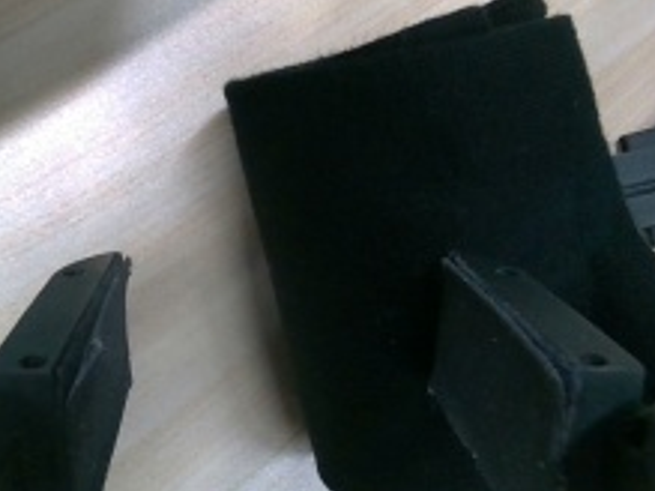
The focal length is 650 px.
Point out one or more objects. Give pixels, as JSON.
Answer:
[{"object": "sock", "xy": [468, 246]}]

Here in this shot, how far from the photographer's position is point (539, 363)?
7.7cm

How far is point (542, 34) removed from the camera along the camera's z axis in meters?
0.125

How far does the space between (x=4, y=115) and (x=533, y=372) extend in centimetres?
10.5

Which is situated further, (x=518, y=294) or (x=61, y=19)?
(x=61, y=19)

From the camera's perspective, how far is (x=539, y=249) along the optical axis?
121mm

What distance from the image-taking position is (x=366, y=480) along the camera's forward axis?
136 millimetres

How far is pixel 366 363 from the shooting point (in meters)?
0.124

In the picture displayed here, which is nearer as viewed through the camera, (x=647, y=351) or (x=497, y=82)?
(x=647, y=351)

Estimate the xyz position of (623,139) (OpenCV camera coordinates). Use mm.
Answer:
(72, -26, 175)

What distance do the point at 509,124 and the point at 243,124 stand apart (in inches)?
2.00

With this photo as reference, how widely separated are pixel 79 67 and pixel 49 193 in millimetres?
27

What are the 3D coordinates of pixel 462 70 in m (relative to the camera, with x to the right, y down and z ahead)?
(0.023, -0.031, 0.122)

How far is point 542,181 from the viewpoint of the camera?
0.127 meters

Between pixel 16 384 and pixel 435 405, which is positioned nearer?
pixel 16 384

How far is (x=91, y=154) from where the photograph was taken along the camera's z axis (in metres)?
0.129

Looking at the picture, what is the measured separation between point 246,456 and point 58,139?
8.0 cm

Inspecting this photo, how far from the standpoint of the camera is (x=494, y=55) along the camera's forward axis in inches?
4.86
